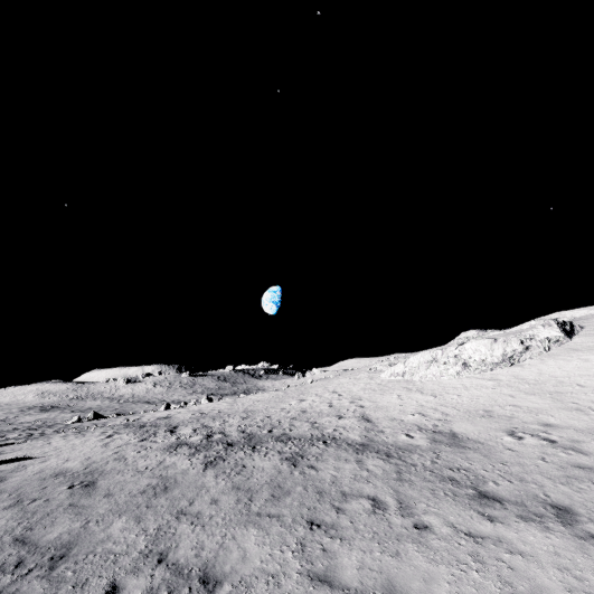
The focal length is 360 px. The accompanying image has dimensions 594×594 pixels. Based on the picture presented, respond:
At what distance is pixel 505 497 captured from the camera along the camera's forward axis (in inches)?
388

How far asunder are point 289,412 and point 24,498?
668 inches

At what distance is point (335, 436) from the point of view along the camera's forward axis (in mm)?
17775

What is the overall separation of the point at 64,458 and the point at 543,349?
31.3m

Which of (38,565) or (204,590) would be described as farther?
(38,565)

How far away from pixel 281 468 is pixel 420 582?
25.8 feet

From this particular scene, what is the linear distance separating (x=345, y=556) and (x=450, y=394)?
1740 centimetres

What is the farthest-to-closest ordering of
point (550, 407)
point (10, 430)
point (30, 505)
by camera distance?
point (10, 430)
point (550, 407)
point (30, 505)

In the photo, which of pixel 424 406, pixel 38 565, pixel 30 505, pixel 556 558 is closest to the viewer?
pixel 556 558

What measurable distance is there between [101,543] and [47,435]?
30.1 metres

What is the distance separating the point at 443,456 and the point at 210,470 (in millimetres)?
9377

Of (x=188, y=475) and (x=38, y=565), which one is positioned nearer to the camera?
(x=38, y=565)

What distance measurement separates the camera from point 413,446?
48.4 ft

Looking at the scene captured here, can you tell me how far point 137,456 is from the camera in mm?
17634

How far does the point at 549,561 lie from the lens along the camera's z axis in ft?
23.1

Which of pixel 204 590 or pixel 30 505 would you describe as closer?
pixel 204 590

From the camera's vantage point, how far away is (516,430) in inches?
586

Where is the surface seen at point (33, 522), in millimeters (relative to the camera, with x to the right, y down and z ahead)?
(-7782, 6799, 10646)

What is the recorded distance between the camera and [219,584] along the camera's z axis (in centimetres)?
730

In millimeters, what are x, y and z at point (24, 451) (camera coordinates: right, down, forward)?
(-17150, 9989, 23086)

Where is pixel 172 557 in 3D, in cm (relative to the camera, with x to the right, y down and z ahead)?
(-296, 633, 834)

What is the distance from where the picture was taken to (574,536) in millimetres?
7780

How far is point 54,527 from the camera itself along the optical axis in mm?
10244
